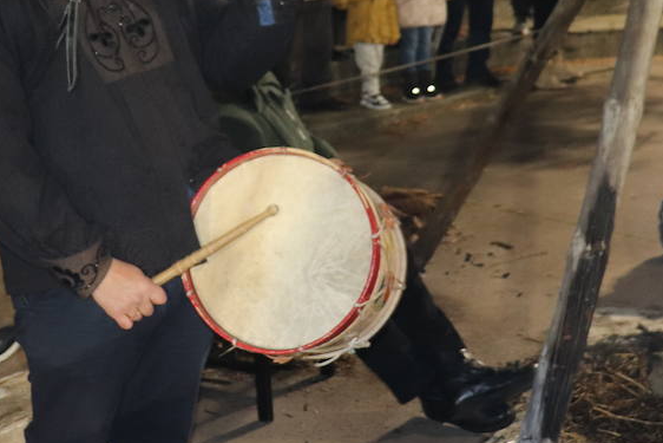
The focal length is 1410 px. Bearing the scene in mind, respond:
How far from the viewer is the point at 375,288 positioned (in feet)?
12.1

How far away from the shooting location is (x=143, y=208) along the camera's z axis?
3.29m

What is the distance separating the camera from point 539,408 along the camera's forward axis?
4.10 meters

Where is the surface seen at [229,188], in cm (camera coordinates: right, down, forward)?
(-26, -8, 355)

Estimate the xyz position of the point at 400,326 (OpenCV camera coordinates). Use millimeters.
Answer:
(246, 376, 5156)

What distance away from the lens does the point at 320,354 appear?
394cm

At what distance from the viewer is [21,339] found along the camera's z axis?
3382 mm

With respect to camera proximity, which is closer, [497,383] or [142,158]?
[142,158]

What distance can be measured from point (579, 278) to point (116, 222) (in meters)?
1.57

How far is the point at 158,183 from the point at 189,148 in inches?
7.2

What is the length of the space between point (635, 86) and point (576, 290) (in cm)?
67

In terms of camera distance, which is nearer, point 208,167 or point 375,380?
point 208,167

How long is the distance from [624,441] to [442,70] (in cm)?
616

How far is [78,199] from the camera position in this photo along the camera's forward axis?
128 inches

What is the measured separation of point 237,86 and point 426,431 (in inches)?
78.7

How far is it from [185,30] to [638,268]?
12.6 ft

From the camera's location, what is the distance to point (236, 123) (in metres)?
5.05

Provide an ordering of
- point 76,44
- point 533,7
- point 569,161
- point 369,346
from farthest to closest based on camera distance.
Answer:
point 533,7
point 569,161
point 369,346
point 76,44

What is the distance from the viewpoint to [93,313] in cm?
325

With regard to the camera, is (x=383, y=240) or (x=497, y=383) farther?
(x=497, y=383)

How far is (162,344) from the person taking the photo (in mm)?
3512

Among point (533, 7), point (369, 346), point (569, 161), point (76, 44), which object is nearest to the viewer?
point (76, 44)

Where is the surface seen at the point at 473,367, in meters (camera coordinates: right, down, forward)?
(0.51, 0.52, 5.17)
